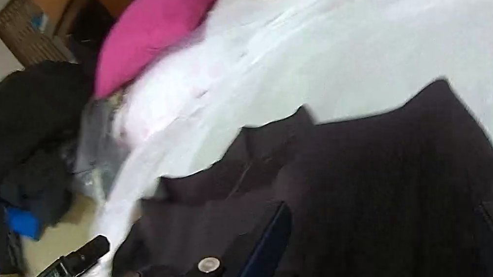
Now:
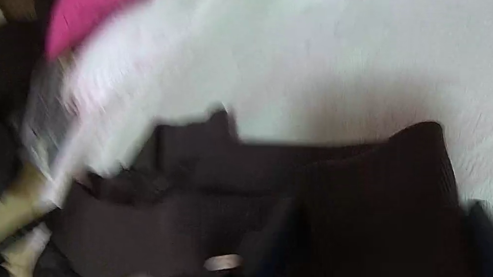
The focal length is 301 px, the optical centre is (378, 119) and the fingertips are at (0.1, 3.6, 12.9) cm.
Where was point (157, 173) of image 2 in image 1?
[250, 162]
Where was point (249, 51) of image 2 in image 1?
[306, 71]
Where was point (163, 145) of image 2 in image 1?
[252, 140]
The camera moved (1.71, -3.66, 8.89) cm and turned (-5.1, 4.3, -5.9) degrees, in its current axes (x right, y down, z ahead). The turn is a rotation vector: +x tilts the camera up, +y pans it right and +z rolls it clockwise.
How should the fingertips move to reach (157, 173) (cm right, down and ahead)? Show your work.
In image 1: (250, 162)
Lens distortion: too large to triangulate
Depth ~ 16.6 cm
Right of the camera ~ -15.4 cm
Down from the camera ~ 3.7 cm
Offset = (right, down, depth) - fingertips = (-15.4, 3.7, 16.6) - (0.1, 3.6, 12.9) = (-15.5, 0.1, 3.7) cm
Between the fingers? no
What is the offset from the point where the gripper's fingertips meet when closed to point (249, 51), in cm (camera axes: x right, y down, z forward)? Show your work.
In image 1: (306, 71)
Lens distortion: too large to triangulate
Depth ~ 24.4 cm
Right of the camera ~ -11.4 cm
Down from the camera ~ -6.1 cm
Offset = (right, down, depth) - fingertips = (-11.4, -6.1, 24.4) - (0.1, 3.6, 12.9) = (-11.5, -9.7, 11.5) cm
Between the fingers? no
